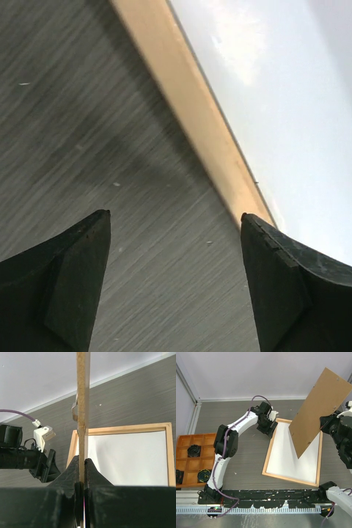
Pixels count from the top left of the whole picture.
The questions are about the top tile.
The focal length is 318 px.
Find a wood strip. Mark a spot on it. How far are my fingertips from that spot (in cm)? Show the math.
Where the fingertips would meet: pixel (174, 216), depth ≈ 14.9 cm
Wood strip: pixel (191, 102), depth ≈ 14.9 cm
Ahead = object depth - fingertip depth = 14.9 - 14.9 = 0.0 cm
Right of the fingertips ≈ 0.8 cm
Down from the fingertips ≈ -5.3 cm
Straight-line distance = sqrt(ahead^2 + right^2 + down^2) = sqrt(0.0^2 + 0.8^2 + (-5.3)^2) = 5.4 cm
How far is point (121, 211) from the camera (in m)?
0.171
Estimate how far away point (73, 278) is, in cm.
9.8
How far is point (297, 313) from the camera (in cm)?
7.7
